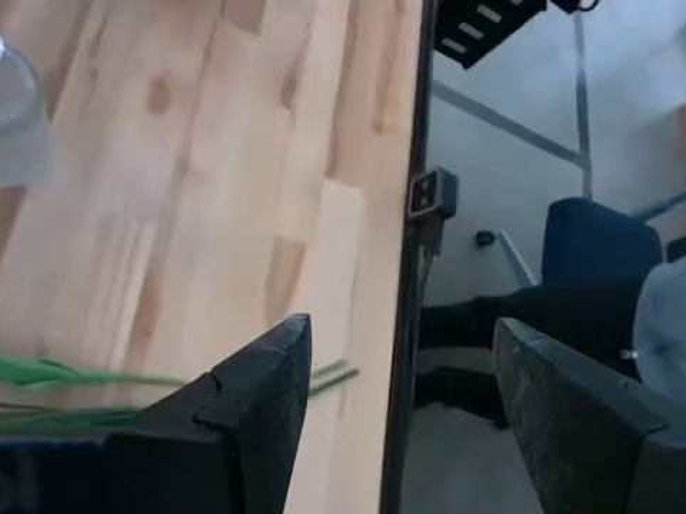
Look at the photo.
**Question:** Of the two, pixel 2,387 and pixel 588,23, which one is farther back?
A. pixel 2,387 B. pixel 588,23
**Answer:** B

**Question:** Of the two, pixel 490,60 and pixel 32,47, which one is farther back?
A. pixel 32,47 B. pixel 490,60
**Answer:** B

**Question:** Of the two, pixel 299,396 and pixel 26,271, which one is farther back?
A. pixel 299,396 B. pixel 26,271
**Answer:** B

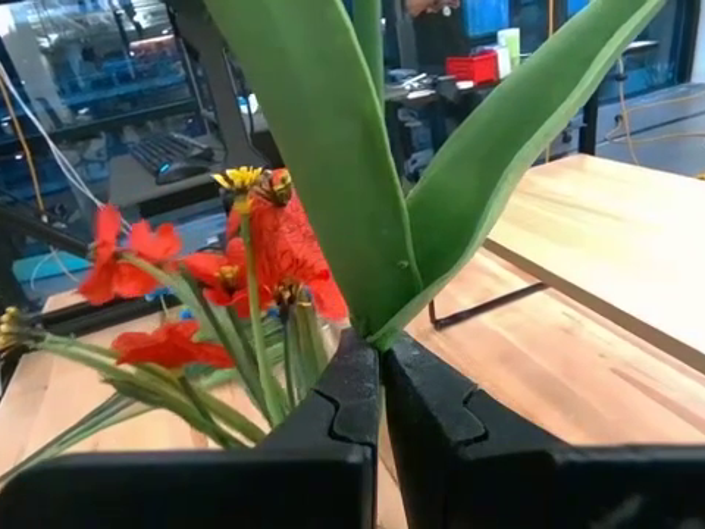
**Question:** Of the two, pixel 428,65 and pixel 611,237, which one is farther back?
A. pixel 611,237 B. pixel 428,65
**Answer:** B

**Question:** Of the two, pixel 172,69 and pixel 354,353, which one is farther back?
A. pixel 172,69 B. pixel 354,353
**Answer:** A

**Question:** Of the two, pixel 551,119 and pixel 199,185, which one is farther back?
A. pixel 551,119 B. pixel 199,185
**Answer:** B

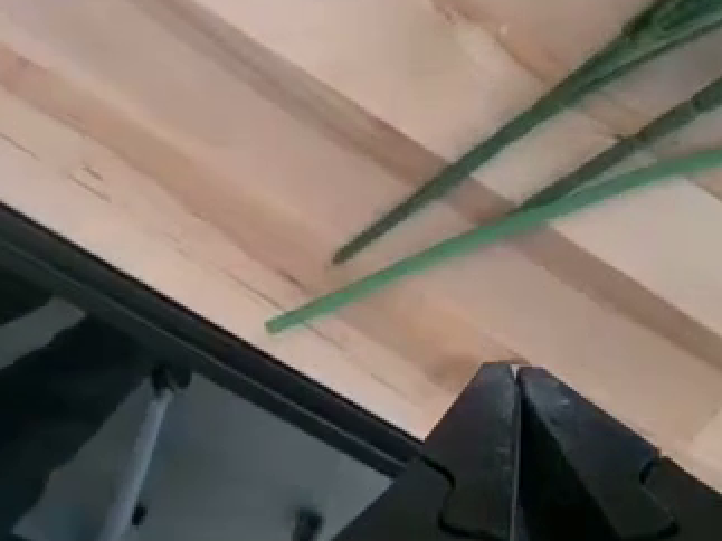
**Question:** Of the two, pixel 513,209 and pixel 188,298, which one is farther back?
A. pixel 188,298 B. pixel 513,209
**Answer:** A

